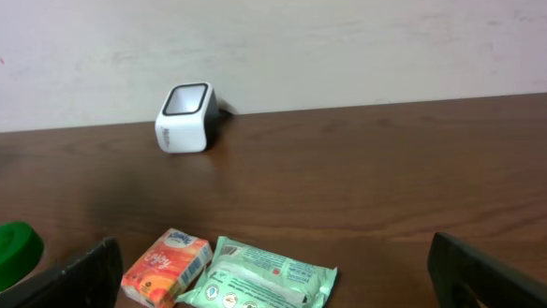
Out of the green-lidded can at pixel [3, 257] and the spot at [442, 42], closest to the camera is the green-lidded can at pixel [3, 257].
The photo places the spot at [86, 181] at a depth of 49 centimetres.
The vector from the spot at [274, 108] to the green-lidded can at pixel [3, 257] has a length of 48 centimetres.
